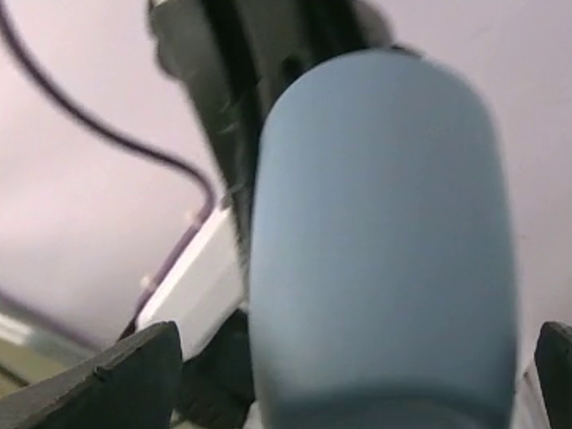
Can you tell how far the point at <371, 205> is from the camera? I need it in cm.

Around 13.5 cm

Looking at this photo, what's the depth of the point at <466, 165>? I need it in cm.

Around 14.8 cm

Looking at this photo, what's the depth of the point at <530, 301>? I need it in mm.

Around 787 mm

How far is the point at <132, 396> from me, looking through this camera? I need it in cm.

Around 11.9 cm

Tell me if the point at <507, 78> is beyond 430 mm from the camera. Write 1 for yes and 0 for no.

1

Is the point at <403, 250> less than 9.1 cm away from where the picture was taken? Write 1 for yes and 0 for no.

0

